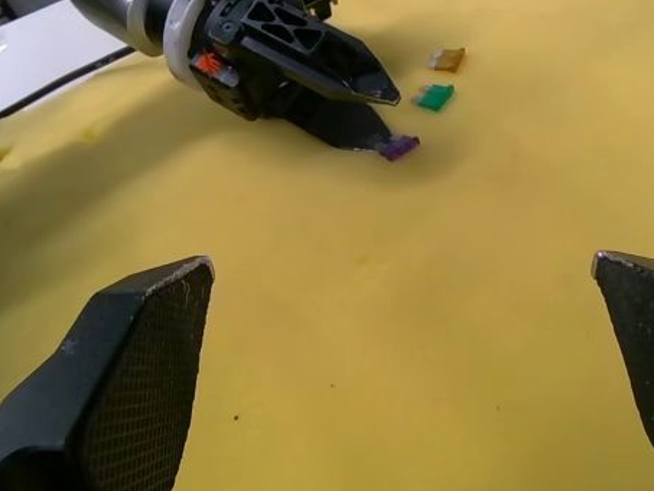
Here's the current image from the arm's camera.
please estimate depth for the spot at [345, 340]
Approximately 8 in.

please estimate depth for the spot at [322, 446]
Approximately 7 in.

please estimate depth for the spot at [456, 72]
Approximately 12 in.

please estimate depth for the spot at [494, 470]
Approximately 7 in.

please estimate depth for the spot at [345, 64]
Approximately 10 in.

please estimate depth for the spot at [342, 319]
Approximately 9 in.

